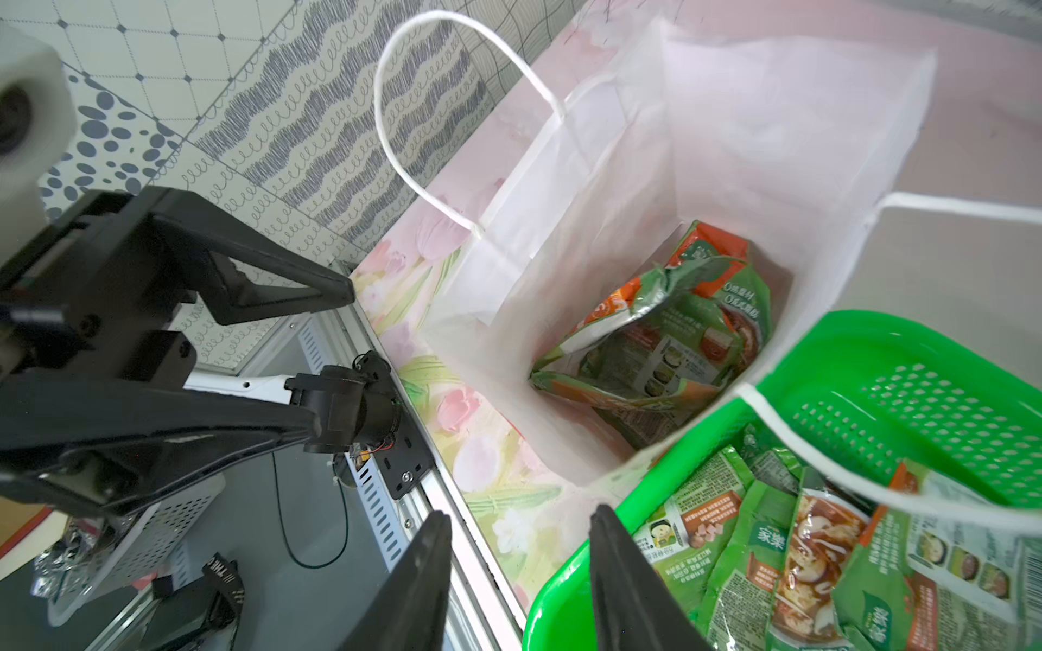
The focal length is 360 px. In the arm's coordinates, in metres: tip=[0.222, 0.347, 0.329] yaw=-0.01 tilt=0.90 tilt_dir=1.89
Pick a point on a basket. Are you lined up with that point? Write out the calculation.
Basket: pixel (877, 387)
Spot straight below the gripper: (635, 484)
Gap right in the image ≈ 0.197 m
Gap up in the image ≈ 0.071 m
Image right, in the arm's axes = (cos(yaw), sin(yaw)) = (cos(-0.01), sin(-0.01)) = (1.000, -0.010)
Image up, in the arm's axes = (-sin(yaw), cos(yaw)) = (0.010, 1.000)
Move = gap right × image right + gap up × image up = 0.197 × (1.000, -0.010) + 0.071 × (0.010, 1.000) = (0.198, 0.069) m
New position = tip + move = (0.222, 0.347) + (0.198, 0.069) = (0.420, 0.416) m
Length of the move = √(0.198² + 0.069²) = 0.210 m
Lined up (within 0.02 m)? 0.210 ≥ 0.02, so no
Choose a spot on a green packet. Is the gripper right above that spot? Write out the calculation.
Green packet: pixel (681, 538)
Spot straight below the gripper: (635, 484)
Gap right in the image ≈ 0.038 m
Gap up in the image ≈ -0.033 m
Image right, in the arm's axes = (cos(yaw), sin(yaw)) = (cos(-0.01), sin(-0.01)) = (1.000, -0.010)
Image up, in the arm's axes = (-sin(yaw), cos(yaw)) = (0.010, 1.000)
Move = gap right × image right + gap up × image up = 0.038 × (1.000, -0.010) + (-0.033) × (0.010, 1.000) = (0.038, -0.033) m
New position = tip + move = (0.222, 0.347) + (0.038, -0.033) = (0.260, 0.314) m
Length of the move = √(0.038² + (-0.033)²) = 0.050 m
Lined up (within 0.02 m)? 0.050 ≥ 0.02, so no
